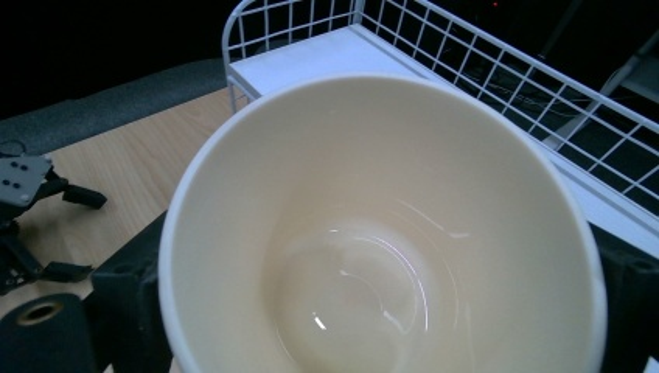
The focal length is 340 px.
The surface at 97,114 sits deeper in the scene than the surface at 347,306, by 1.015 meters.
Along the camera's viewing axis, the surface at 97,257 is 0.380 meters out.
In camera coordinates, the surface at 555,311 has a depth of 0.073 meters.
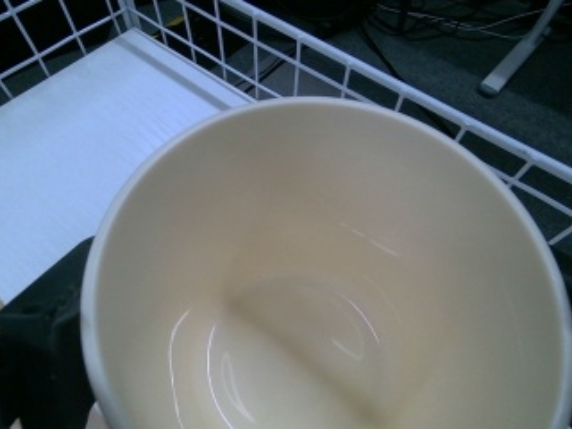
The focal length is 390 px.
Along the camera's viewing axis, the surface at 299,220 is 0.116 meters out.
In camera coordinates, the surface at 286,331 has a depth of 0.121 meters.
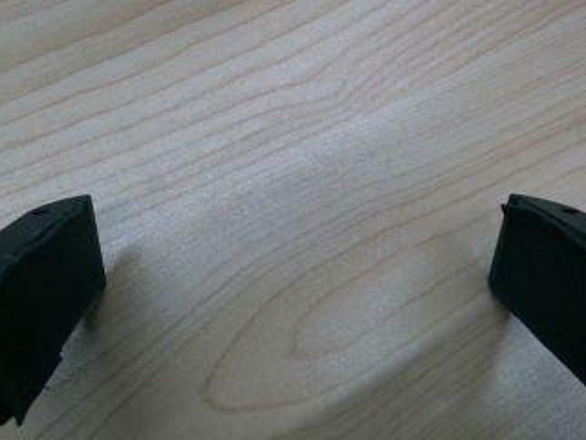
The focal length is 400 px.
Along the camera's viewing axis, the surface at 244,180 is 0.106 meters out.
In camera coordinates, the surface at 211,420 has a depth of 0.084 meters.
